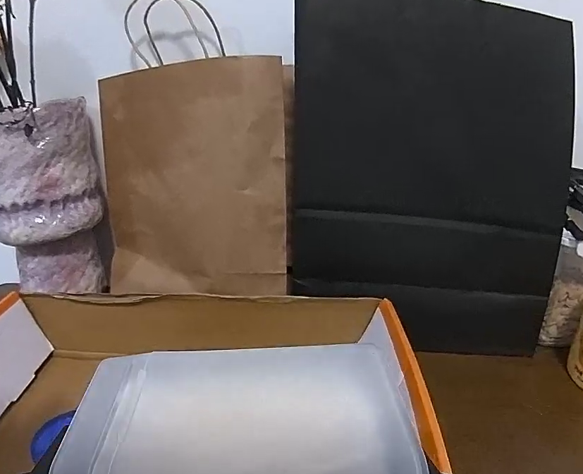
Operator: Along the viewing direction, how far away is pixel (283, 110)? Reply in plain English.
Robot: Pixel (283, 110) sits 0.401 m from the camera.
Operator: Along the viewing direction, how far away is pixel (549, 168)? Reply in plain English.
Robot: Pixel (549, 168) sits 0.329 m from the camera.
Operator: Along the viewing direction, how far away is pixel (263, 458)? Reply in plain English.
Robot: Pixel (263, 458) sits 0.080 m from the camera.
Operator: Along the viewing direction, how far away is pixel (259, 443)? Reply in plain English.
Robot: Pixel (259, 443) sits 0.083 m from the camera.
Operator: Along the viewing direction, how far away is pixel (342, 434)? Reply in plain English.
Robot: Pixel (342, 434) sits 0.085 m from the camera.
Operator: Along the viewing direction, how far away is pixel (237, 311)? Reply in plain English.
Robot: Pixel (237, 311) sits 0.335 m from the camera.
